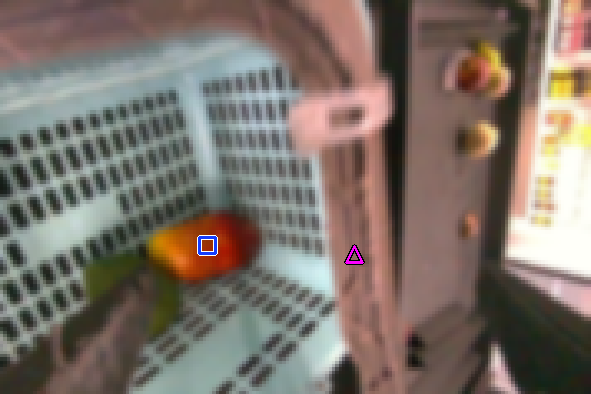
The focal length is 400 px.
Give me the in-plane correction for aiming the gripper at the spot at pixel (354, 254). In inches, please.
right 0.4 and up 0.2
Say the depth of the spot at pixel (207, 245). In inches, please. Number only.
14.7
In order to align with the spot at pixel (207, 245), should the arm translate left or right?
left
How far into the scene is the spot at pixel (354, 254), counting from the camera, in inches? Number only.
4.0
